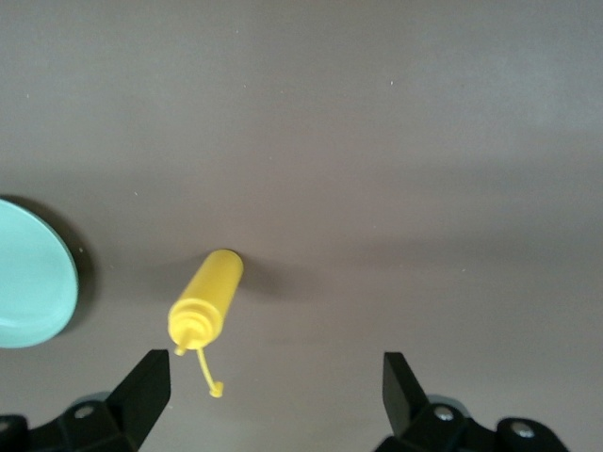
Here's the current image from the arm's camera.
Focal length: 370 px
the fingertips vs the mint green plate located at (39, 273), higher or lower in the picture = lower
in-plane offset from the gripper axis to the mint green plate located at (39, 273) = left 0.318 metres and down 0.031 metres
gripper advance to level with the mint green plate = 0.290 metres
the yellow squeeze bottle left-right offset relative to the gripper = left 0.081 metres
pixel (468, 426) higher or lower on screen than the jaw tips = lower
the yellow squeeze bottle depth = 0.312 metres
